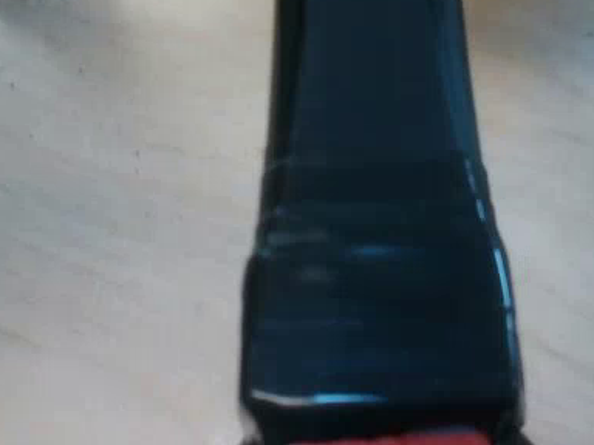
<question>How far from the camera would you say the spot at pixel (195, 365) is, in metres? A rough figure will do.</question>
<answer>roughly 0.25 metres</answer>
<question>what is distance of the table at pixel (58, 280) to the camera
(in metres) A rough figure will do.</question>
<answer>roughly 0.26 metres</answer>
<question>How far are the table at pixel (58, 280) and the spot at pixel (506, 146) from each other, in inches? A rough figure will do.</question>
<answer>roughly 5 inches</answer>
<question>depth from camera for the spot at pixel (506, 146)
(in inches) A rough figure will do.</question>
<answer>roughly 10 inches</answer>
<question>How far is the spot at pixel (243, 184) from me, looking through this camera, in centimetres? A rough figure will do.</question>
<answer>roughly 27 centimetres</answer>
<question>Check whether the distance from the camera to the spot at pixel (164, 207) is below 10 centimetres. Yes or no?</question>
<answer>no</answer>
